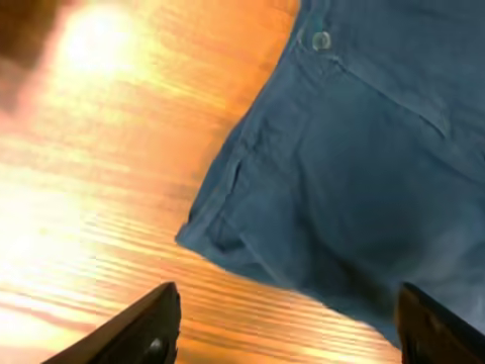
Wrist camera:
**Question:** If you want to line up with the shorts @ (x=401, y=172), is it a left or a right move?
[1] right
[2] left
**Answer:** [1] right

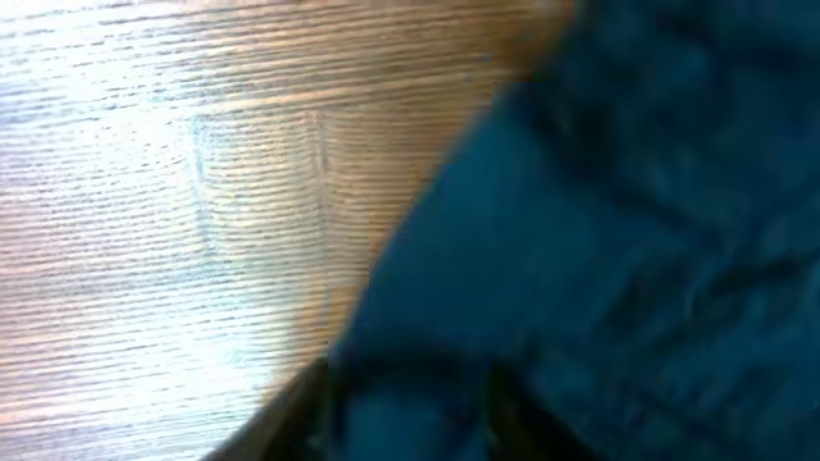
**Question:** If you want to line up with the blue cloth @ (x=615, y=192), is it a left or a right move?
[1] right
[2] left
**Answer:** [1] right

